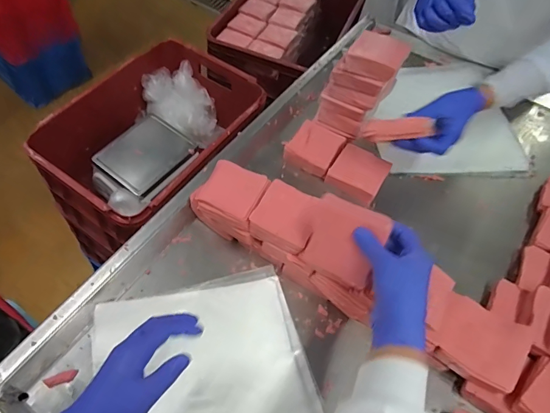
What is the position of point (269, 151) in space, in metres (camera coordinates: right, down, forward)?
(-0.014, -0.108, 0.799)

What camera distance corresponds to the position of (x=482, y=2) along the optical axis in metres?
0.916

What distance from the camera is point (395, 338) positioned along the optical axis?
16.31 inches

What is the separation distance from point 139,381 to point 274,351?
0.791ft

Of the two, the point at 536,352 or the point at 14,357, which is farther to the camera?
the point at 536,352

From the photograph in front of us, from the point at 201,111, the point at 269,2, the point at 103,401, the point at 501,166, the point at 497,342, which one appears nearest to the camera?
the point at 103,401

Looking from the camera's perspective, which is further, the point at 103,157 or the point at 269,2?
the point at 269,2

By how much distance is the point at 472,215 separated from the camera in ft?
2.555

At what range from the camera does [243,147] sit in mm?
789

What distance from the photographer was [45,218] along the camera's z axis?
74.42 inches

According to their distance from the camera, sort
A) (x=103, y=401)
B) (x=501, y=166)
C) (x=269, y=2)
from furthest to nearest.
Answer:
(x=269, y=2), (x=501, y=166), (x=103, y=401)

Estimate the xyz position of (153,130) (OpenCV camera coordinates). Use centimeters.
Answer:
(-30.8, -19.0, 98.6)

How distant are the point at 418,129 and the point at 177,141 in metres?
0.564

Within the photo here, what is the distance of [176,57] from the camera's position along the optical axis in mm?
1115

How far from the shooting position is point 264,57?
1.171 meters

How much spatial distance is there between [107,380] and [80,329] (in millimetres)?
216

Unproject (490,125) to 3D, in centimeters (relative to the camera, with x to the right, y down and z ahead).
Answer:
(44.8, -17.1, 92.6)

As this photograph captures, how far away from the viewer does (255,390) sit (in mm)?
549

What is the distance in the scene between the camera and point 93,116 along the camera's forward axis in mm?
1005

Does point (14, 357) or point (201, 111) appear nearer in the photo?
point (14, 357)

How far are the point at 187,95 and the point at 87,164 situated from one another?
1.101ft

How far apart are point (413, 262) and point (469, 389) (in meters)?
0.226

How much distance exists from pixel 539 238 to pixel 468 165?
205 millimetres
